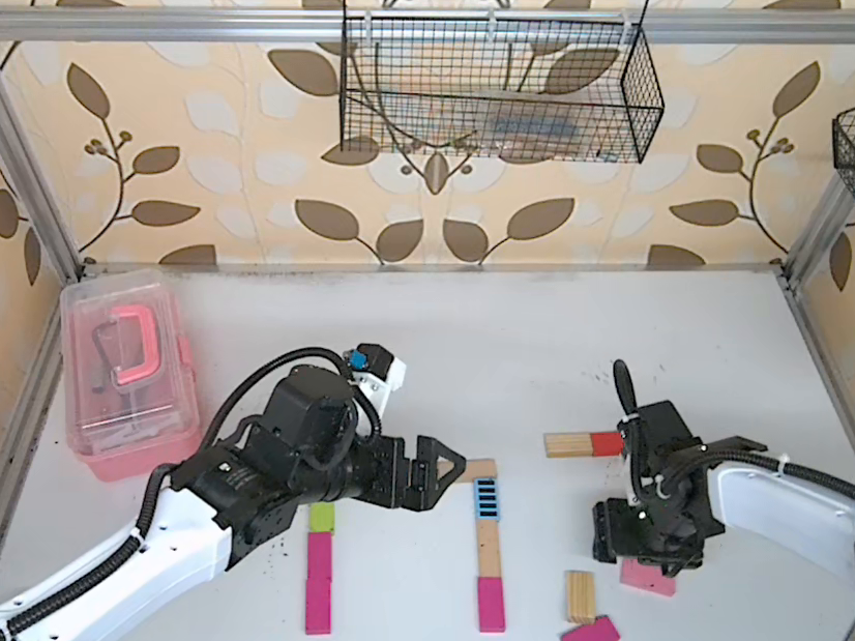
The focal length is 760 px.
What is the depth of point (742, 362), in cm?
111.2
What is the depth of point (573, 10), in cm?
92.5
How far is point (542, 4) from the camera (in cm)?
92.6
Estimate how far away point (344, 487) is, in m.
0.674
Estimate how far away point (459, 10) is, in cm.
93.8
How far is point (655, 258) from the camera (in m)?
1.257
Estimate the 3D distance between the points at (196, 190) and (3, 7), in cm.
33.4
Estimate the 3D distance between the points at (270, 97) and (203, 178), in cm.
18.4
